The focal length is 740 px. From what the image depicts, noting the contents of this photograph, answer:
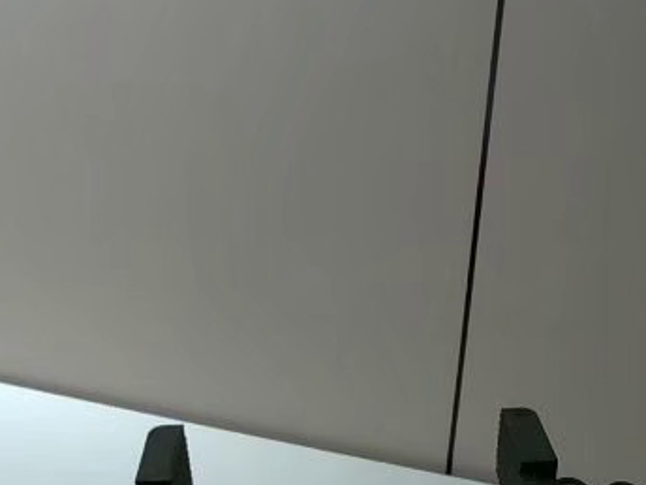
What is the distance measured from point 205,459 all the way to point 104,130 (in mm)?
269

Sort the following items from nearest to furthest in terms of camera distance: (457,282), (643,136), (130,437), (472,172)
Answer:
(643,136)
(472,172)
(457,282)
(130,437)

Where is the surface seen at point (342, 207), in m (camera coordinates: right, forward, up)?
(0.014, 0.531, 0.025)

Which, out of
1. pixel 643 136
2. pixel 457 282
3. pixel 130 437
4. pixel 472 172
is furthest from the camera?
pixel 130 437

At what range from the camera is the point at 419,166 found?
50.5 centimetres

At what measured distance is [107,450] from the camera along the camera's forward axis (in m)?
0.595

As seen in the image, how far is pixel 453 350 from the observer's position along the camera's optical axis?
550mm

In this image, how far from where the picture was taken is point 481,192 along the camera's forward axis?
503 millimetres

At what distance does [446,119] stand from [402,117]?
29 mm

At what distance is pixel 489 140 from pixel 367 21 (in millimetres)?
111

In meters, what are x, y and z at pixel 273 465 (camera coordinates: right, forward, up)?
(-0.040, 0.586, -0.177)

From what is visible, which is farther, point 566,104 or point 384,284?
point 384,284

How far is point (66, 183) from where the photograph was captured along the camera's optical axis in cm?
58.3

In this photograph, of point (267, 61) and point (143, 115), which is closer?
point (267, 61)

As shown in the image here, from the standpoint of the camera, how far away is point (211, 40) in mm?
511

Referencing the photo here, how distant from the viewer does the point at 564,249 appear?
1.639ft

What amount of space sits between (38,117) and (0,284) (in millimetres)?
162

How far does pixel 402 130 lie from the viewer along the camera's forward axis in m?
0.500

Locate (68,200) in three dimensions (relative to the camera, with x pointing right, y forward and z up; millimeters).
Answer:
(-202, 588, 34)

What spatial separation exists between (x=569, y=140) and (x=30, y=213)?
0.418 m

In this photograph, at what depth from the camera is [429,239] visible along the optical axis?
523mm

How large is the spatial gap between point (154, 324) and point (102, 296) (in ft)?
0.165

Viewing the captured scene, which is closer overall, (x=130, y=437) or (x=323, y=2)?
(x=323, y=2)
